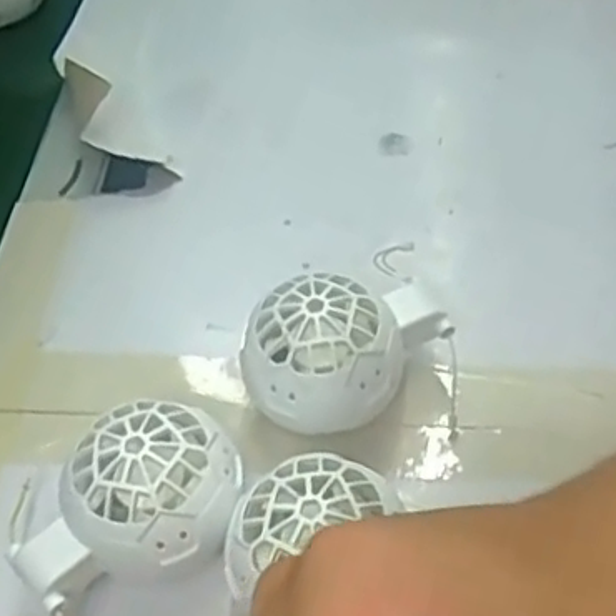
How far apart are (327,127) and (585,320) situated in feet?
0.553

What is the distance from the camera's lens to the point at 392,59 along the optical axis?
51.3cm

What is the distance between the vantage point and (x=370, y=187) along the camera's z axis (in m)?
0.469

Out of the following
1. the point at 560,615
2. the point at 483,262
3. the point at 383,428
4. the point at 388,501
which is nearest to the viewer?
the point at 560,615

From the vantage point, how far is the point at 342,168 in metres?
0.473

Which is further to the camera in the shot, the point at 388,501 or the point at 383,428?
the point at 383,428

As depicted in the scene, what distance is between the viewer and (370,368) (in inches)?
13.84

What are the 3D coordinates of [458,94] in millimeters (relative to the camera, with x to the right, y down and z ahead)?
(81, -115, 502)

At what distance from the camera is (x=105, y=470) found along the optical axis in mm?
323

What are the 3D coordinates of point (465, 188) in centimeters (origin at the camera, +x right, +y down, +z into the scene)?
(7.7, -5.8, 45.6)

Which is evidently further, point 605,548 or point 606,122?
point 606,122

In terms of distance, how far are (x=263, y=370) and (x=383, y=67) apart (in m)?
0.225

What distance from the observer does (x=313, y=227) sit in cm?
45.6

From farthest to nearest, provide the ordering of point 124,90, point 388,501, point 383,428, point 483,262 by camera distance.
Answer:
point 124,90, point 483,262, point 383,428, point 388,501

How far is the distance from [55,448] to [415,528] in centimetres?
22.4

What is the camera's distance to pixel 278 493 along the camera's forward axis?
0.312 meters

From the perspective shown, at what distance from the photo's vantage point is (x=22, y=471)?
38.2 centimetres

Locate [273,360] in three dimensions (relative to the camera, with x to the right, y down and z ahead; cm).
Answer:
(-1.2, 2.0, 35.3)

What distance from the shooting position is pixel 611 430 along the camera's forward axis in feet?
1.220

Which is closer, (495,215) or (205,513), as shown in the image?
(205,513)

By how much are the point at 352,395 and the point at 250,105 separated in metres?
0.205

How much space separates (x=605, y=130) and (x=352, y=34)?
0.503 feet

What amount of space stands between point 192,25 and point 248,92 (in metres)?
0.062
